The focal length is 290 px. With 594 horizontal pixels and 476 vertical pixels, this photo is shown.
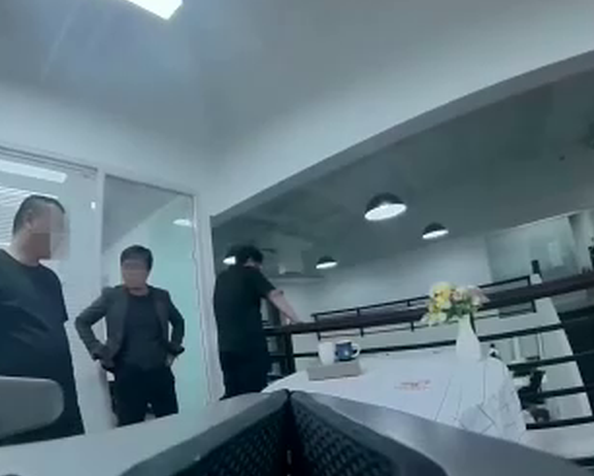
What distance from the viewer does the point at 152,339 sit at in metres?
1.602

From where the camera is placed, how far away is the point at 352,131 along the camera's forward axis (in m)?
2.008

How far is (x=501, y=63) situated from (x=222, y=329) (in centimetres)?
248.0

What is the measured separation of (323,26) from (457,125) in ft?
8.923

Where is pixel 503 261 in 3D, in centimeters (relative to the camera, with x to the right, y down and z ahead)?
(469.4, 48.7, 586.2)

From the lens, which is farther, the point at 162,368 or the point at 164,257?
the point at 164,257

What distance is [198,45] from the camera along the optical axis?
2248 millimetres

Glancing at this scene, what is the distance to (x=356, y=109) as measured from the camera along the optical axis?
200.1 cm

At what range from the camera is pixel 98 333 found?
5.405 ft

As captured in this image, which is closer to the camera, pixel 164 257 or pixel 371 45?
pixel 371 45

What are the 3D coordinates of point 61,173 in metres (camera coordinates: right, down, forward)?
(-1.735, -0.492, 1.805)

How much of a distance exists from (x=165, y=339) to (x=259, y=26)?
2488 millimetres

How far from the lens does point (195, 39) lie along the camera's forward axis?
7.190 ft

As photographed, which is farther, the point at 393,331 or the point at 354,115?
the point at 393,331

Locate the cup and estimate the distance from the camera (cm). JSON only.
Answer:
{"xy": [344, 346], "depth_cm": 127.5}

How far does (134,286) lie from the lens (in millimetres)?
1638

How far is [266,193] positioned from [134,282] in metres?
1.343

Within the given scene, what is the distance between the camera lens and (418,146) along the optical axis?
4.342 meters
